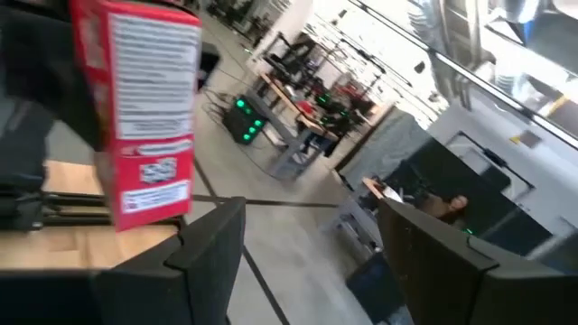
<question>Report the depth value at the surface at [365, 270]. A rough figure will do.</question>
<answer>~2.8 metres</answer>
<question>Which one is closer up, the surface at [448, 134] or the surface at [370, 72]?</question>
<answer>the surface at [448, 134]</answer>
<question>Is the surface at [488, 139] further away from the camera than the surface at [534, 17]?</question>
<answer>yes</answer>
<question>Quick one: depth of the surface at [530, 153]? A rough figure will do.</question>
<answer>~3.5 metres</answer>
<question>What's the depth to the surface at [364, 244]? A rough figure will do.</question>
<answer>~3.4 metres</answer>
<question>Compute the norm of the vector from the surface at [364, 244] to the surface at [530, 153]. A rough figure will do.</question>
<answer>~2.3 metres</answer>
<question>From the surface at [488, 139], how far is the surface at [370, 72]? A rough figure will do.</question>
<answer>~1.9 metres</answer>
